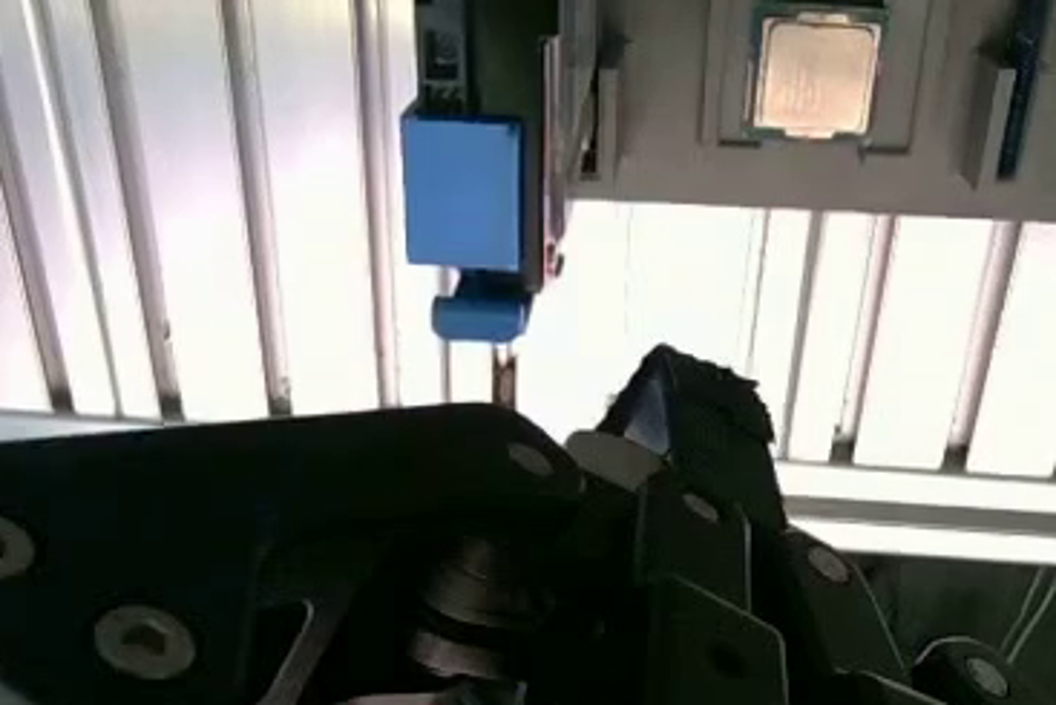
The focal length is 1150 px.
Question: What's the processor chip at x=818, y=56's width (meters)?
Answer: 0.032m

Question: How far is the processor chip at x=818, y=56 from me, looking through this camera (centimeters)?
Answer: 31.6cm

